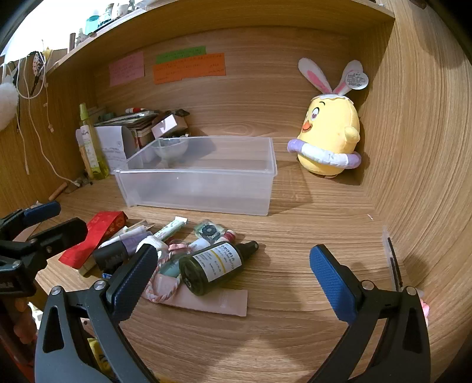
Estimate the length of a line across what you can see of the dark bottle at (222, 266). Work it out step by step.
Actual size ~ 3.8 cm
Edges: (212, 244), (228, 280)
Apparent size = sqrt((228 - 212)**2 + (280 - 244)**2) = 39 px
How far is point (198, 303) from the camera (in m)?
0.158
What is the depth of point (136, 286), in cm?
7.4
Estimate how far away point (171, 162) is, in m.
0.415
